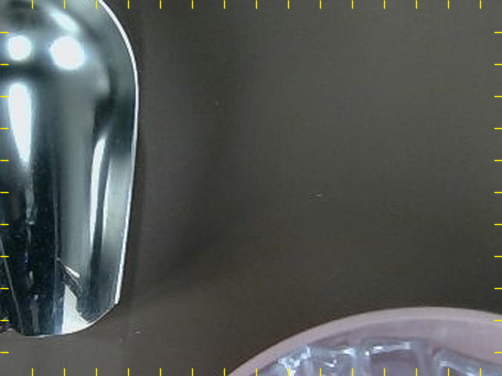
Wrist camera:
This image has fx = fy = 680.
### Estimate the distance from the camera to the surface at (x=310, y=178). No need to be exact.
That's 12 in.

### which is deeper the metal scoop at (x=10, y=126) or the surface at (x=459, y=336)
Looks like the metal scoop at (x=10, y=126).

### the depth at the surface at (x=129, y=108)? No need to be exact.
10 in.

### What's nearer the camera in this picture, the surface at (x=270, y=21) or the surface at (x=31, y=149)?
The surface at (x=31, y=149) is closest.

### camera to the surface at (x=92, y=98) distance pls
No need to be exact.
Estimated at 11 in.

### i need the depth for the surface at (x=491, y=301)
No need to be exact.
12 in.

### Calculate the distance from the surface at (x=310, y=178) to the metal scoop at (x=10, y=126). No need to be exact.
Roughly 5 in.

